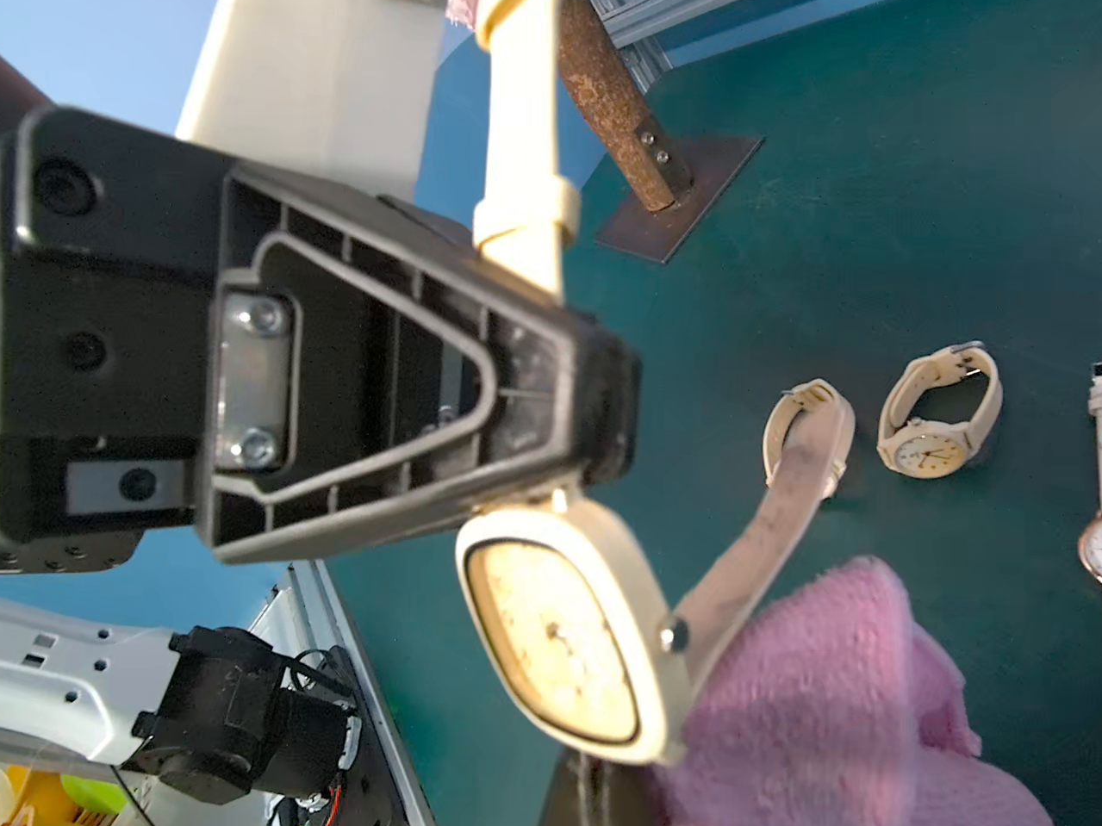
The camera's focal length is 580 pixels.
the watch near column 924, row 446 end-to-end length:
7 cm
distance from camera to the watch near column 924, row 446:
28 cm
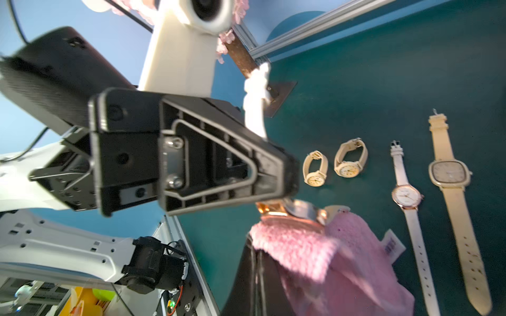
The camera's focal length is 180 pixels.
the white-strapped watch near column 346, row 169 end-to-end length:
8 cm
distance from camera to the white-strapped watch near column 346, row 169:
30 cm
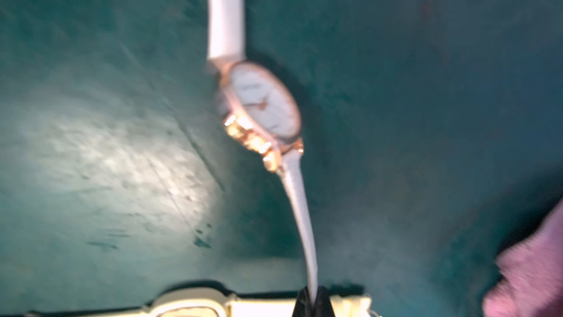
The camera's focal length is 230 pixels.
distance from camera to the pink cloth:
12 cm
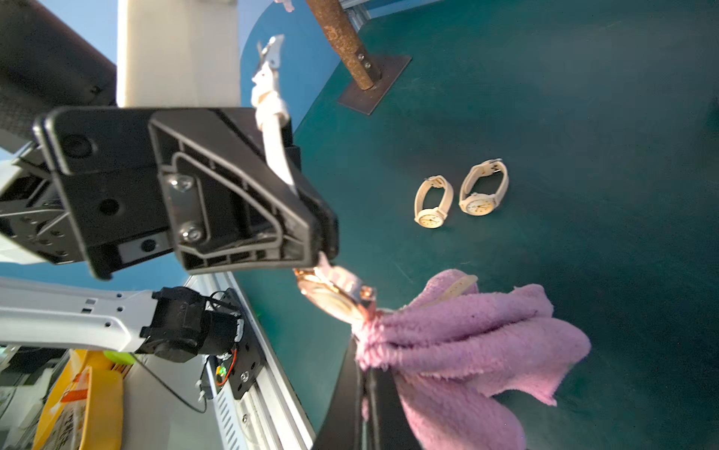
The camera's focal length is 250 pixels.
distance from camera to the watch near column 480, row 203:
29 cm
